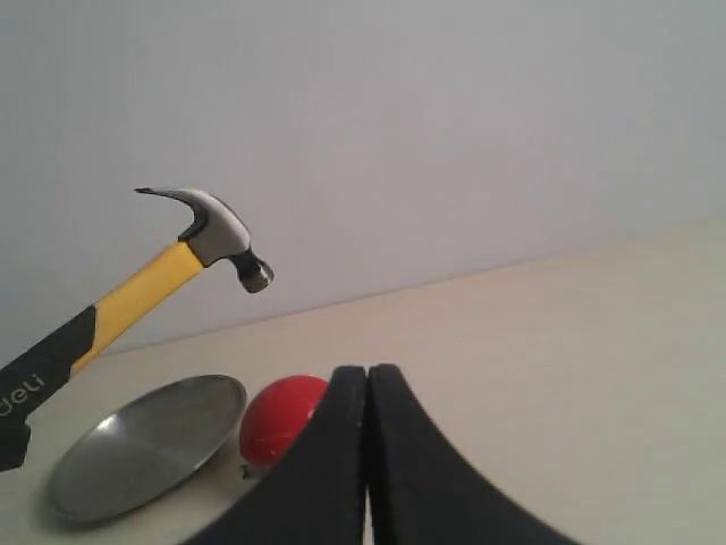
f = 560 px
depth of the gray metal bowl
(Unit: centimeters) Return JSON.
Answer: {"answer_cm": 59.0}
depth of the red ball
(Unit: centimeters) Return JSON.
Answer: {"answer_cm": 44.3}
